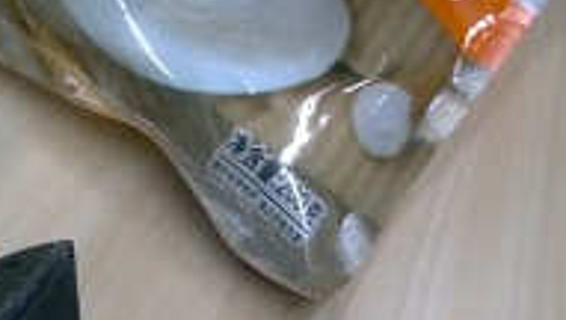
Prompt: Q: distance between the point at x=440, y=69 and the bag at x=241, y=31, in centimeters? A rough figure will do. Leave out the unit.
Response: 7

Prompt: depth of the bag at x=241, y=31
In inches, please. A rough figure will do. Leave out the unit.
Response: 7

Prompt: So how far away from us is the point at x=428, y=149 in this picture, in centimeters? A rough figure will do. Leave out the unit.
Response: 20

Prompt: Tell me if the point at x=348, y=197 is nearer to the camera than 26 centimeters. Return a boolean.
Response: True

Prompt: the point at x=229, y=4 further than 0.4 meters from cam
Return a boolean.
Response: False

